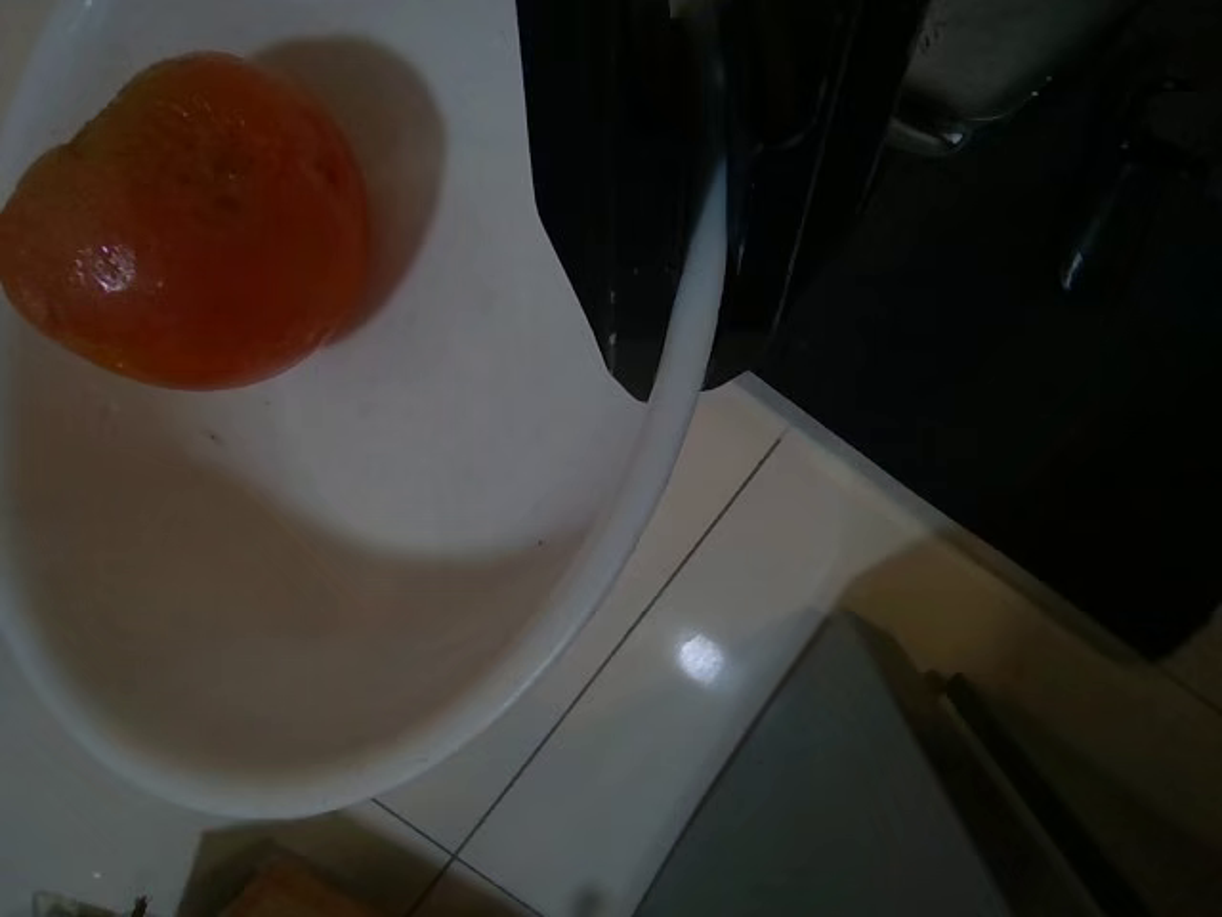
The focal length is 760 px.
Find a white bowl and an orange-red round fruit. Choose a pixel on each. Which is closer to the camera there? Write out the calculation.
White bowl: pixel (281, 587), depth: about 13.6 cm
Orange-red round fruit: pixel (184, 243), depth: about 11.6 cm
Compare the depths: 11.6 < 13.6
Closer to the camera: orange-red round fruit
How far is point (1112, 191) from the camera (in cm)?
53.9
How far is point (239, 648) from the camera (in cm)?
12.5
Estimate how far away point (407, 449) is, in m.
0.139
